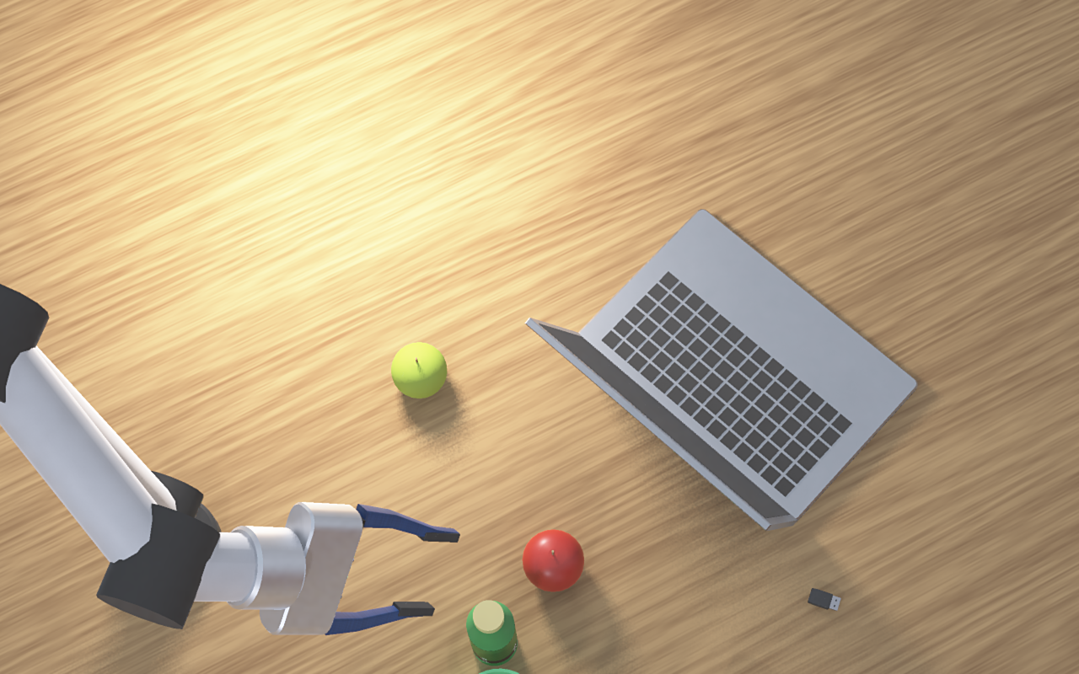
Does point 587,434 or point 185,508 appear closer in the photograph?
point 185,508

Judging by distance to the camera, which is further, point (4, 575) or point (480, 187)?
point (480, 187)

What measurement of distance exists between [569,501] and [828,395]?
0.303m

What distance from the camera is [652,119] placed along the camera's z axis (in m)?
2.050

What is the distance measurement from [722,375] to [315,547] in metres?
0.636

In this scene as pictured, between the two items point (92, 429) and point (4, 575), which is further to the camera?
point (4, 575)

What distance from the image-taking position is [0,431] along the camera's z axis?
193.1 cm

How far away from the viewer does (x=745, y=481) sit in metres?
1.834

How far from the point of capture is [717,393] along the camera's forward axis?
1.916 metres

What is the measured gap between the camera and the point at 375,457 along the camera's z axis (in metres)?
1.912

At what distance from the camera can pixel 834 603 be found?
183.9 centimetres

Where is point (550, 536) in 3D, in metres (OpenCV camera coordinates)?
(0.012, 0.205, 1.821)

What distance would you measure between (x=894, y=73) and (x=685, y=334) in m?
0.416

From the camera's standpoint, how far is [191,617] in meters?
1.854

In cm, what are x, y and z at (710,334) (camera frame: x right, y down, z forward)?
(18.7, -0.3, 194.1)

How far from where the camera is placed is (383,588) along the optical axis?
73.26 inches

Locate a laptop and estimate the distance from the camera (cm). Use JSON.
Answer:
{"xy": [738, 371], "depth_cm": 192.6}

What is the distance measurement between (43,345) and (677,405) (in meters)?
0.705
